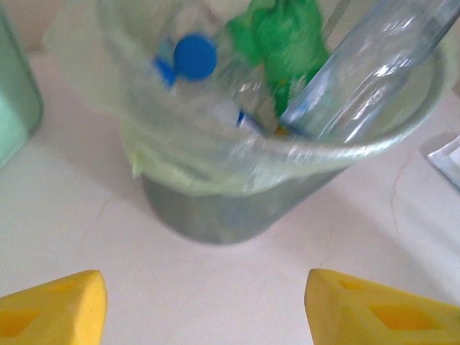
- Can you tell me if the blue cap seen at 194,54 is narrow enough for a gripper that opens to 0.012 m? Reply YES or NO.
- NO
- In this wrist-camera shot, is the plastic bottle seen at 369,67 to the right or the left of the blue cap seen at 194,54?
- right
